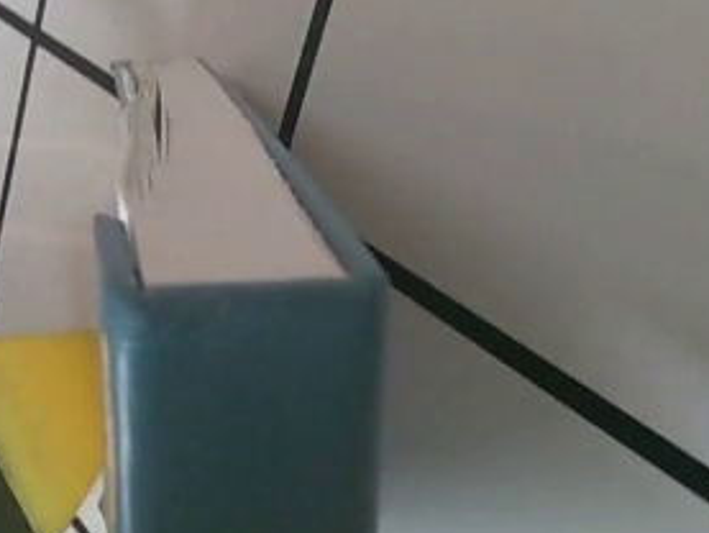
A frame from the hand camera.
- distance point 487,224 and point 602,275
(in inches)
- 0.8 inches
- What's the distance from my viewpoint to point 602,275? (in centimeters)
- 13.6 centimeters
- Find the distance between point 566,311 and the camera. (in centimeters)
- 13.9 centimeters
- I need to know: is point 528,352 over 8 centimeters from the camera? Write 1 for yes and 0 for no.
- 1
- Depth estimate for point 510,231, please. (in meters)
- 0.145 meters
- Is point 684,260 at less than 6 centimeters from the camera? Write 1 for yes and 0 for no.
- 0
